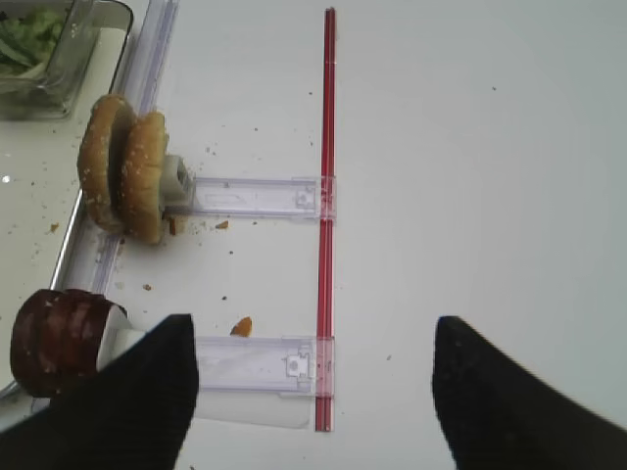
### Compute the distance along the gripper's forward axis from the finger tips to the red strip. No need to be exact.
22 cm

